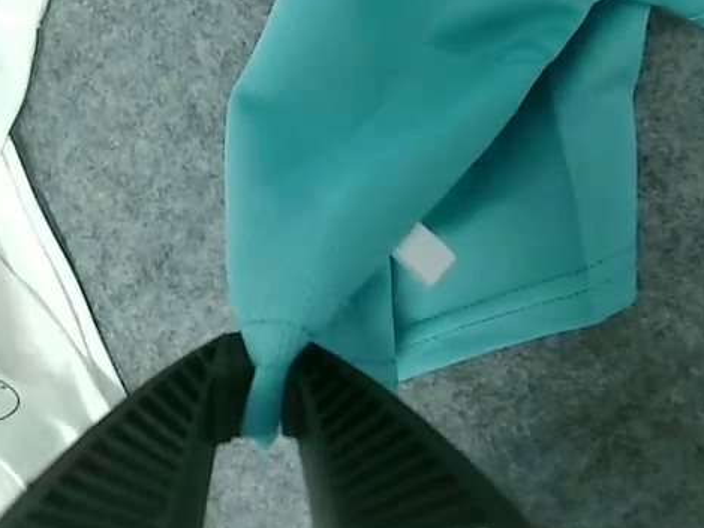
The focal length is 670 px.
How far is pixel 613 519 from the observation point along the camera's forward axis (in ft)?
0.77

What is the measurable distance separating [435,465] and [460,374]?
140 millimetres

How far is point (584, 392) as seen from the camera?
9.13 inches

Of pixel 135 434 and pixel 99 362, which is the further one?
pixel 99 362

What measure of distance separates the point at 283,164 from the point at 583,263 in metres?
0.11

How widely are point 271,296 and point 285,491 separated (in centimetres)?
13.3

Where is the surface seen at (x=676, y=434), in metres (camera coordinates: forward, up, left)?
(0.231, -0.055, -0.104)

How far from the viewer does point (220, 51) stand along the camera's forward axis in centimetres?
23.1

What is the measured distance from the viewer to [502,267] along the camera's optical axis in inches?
8.22

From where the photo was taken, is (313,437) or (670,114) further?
(670,114)

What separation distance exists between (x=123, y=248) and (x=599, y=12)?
173 mm

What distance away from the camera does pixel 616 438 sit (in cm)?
23.3

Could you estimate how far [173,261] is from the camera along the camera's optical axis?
0.24 meters

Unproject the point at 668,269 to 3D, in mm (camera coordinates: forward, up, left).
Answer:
(225, -1, -100)

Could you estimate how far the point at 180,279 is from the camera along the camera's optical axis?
0.24 meters

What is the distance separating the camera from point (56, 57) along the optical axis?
237 millimetres

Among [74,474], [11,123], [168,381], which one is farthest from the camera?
[11,123]

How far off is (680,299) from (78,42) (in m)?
0.22

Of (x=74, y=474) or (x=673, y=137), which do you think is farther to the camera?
(x=673, y=137)

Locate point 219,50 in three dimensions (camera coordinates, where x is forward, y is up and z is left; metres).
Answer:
(0.231, 0.075, 0.046)

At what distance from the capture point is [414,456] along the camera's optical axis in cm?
9.8

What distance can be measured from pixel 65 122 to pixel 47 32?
3.3 centimetres

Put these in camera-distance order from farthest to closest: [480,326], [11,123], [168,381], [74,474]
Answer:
1. [11,123]
2. [480,326]
3. [168,381]
4. [74,474]
